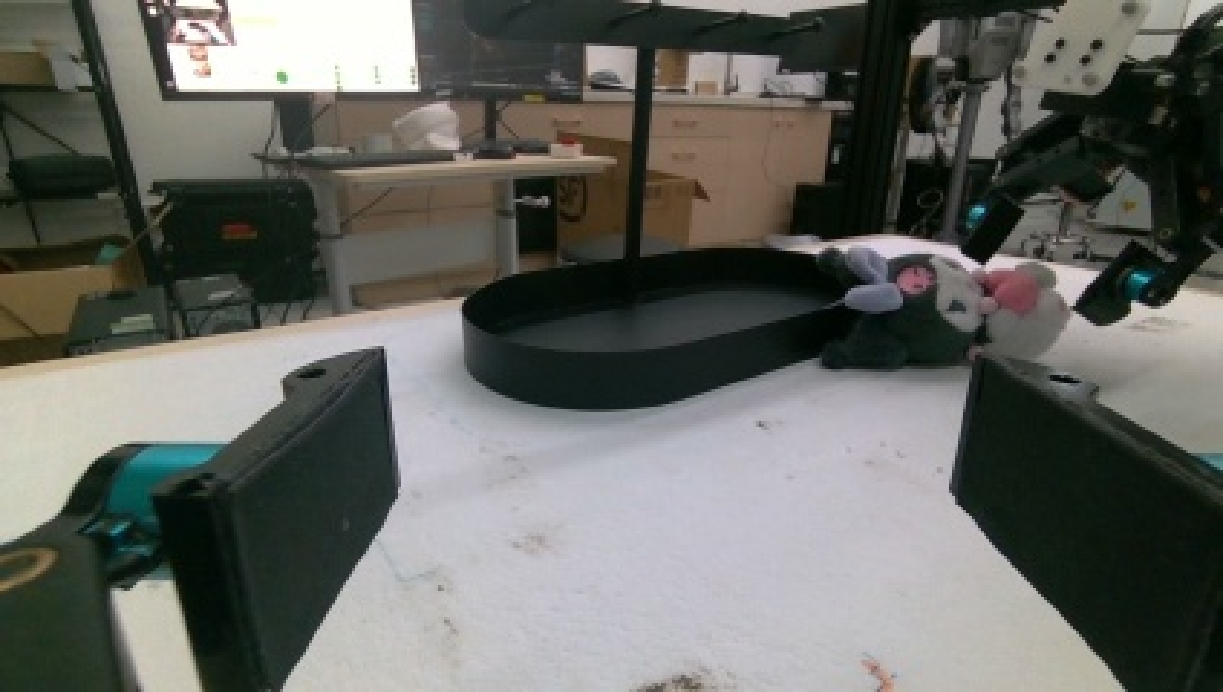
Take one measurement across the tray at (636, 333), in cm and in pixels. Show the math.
True span ≈ 20.9 cm
Edges: (465, 356), (836, 305)
Span in the image = √((836 - 465)² + (356 - 305)²) = 374 px
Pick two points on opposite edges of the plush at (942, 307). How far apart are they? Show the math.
True span ≈ 12.0 cm
Edges: (849, 307), (1065, 307)
Span in the image = 1065 - 849 = 216 px
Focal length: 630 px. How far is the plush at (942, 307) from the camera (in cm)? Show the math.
Distance = focal length · true span / span in the image = 630 · 12.0 / 216 = 35.0 cm
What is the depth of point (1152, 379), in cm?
34.8
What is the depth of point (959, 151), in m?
3.371
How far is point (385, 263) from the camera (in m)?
1.883
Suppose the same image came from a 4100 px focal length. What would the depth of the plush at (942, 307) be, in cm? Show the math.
Distance = focal length · true span / span in the image = 4100 · 12.0 / 216 = 227.8 cm
